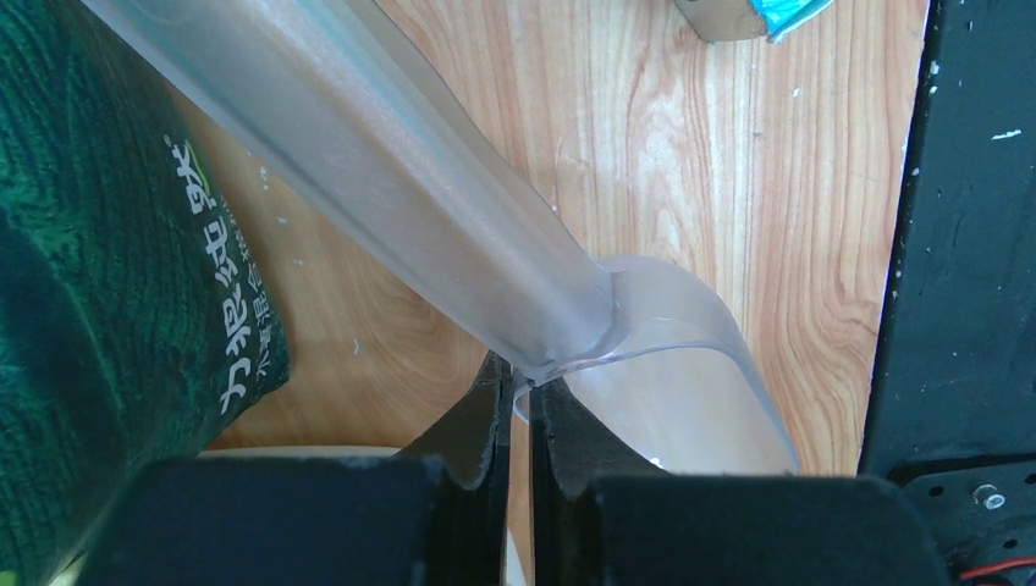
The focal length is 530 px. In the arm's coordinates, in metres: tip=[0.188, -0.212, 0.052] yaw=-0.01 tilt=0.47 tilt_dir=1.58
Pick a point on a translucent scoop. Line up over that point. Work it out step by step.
Translucent scoop: pixel (303, 72)
Spot straight below the gripper: (524, 296)
Gap right in the image ≈ -0.033 m
Gap up in the image ≈ 0.075 m
Image right, in the arm's axes = (cos(yaw), sin(yaw)) = (cos(-0.01), sin(-0.01)) = (1.000, -0.010)
Image up, in the arm's axes = (-sin(yaw), cos(yaw)) = (0.010, 1.000)
Move = gap right · image right + gap up · image up = -0.033 · (1.000, -0.010) + 0.075 · (0.010, 1.000) = (-0.032, 0.075) m
Target = tip + move = (0.188, -0.212) + (-0.032, 0.075) = (0.156, -0.137) m
Distance to move = √((-0.032)² + 0.075²) = 0.082 m
Lined up before the move (within 0.02 m)? 0.082 ≥ 0.02, so no
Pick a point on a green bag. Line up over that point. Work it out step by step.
Green bag: pixel (145, 249)
Spot straight below the gripper: (524, 296)
Gap right in the image ≈ -0.086 m
Gap up in the image ≈ 0.036 m
Image right, in the arm's axes = (cos(yaw), sin(yaw)) = (cos(-0.01), sin(-0.01)) = (1.000, -0.010)
Image up, in the arm's axes = (-sin(yaw), cos(yaw)) = (0.010, 1.000)
Move = gap right · image right + gap up · image up = -0.086 · (1.000, -0.010) + 0.036 · (0.010, 1.000) = (-0.086, 0.037) m
Target = tip + move = (0.188, -0.212) + (-0.086, 0.037) = (0.102, -0.175) m
Distance to move = √((-0.086)² + 0.037²) = 0.094 m
Lined up before the move (within 0.02 m)? 0.094 ≥ 0.02, so no
